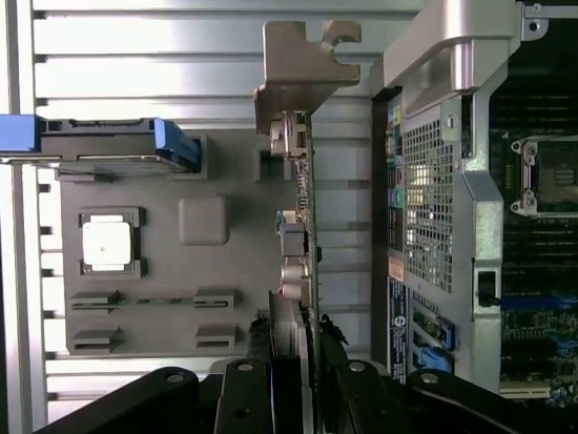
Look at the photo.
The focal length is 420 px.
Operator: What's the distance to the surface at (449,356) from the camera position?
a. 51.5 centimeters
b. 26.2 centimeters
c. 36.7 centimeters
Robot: b
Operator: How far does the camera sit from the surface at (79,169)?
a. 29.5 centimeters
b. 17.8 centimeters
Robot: a
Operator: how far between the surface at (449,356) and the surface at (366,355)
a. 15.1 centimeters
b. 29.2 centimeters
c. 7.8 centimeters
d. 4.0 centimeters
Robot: a
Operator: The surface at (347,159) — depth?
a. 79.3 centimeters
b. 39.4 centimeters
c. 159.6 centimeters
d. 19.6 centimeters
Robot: b
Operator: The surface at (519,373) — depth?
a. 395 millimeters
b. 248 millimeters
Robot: a
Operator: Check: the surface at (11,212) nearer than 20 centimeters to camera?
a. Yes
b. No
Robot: b
